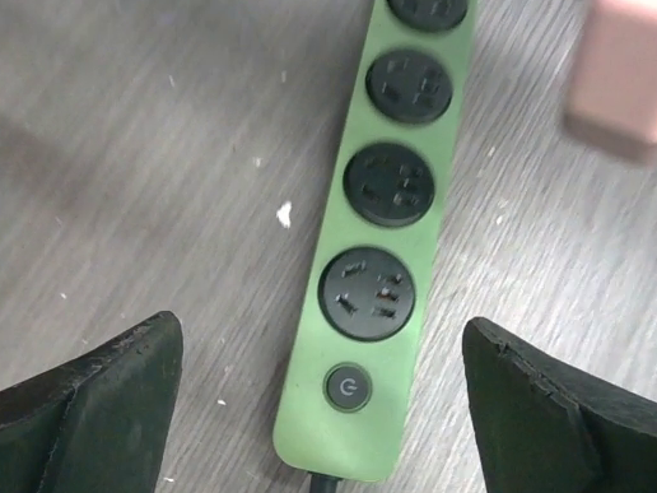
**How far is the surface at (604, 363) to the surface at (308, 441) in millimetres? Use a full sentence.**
The distance separating the surface at (604, 363) and the surface at (308, 441) is roughly 136 mm.

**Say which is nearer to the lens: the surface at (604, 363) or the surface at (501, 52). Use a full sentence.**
Checking the surface at (604, 363) against the surface at (501, 52), the one with less depth is the surface at (604, 363).

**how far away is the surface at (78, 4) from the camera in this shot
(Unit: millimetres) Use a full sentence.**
From where the picture was taken, the surface at (78, 4) is about 260 mm away.

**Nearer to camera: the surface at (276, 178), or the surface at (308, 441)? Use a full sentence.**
Weighing the surface at (276, 178) against the surface at (308, 441) for camera distance, the nearer is the surface at (308, 441).

